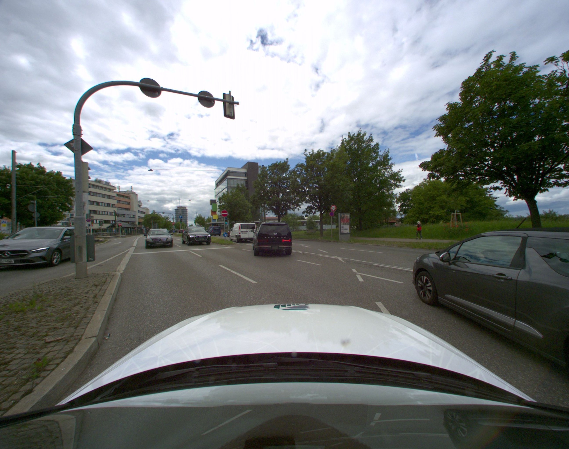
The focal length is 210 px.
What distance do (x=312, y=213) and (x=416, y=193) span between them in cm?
3753

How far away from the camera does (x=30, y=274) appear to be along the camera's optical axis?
273 inches

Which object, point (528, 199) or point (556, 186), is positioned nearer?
point (556, 186)

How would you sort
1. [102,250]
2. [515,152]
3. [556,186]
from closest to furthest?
[515,152] → [556,186] → [102,250]

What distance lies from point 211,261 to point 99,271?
143 inches

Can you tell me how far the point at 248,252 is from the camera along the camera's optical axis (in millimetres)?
12130

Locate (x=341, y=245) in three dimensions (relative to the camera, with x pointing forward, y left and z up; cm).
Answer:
(1573, -395, -163)

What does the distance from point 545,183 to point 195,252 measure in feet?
58.7

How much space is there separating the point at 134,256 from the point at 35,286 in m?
6.50

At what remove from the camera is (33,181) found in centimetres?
2770

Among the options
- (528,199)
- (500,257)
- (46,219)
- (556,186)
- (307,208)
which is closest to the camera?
(500,257)

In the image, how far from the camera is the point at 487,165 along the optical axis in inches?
435

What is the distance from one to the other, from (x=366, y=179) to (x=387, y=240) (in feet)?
28.0

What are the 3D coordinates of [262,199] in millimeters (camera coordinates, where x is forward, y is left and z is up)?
(27650, 3423, 2991)

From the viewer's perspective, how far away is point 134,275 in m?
6.70

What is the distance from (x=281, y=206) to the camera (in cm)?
3073

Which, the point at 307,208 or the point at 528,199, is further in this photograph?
the point at 307,208

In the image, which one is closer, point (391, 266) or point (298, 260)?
point (391, 266)

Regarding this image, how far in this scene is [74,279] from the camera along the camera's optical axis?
556 cm

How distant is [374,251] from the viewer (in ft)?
40.6

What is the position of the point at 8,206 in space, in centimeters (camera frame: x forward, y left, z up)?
(2522, 3319, 195)

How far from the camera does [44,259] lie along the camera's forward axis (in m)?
8.12

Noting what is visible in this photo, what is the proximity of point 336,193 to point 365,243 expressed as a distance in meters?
7.29
